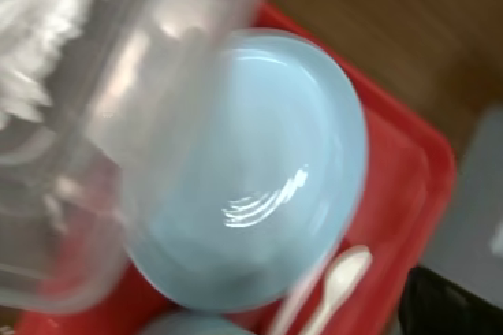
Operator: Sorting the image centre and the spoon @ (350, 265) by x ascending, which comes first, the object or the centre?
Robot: The centre
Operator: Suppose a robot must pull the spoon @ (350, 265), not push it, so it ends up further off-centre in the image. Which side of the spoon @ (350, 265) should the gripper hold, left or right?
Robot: Right
